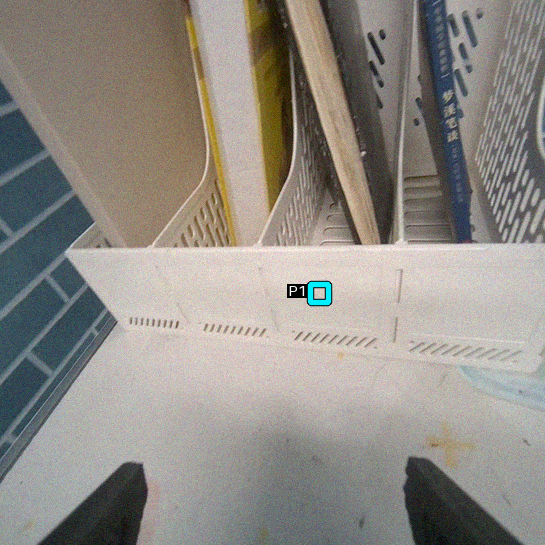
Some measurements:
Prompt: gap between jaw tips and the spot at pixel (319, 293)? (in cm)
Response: Approximately 11.1 centimeters.

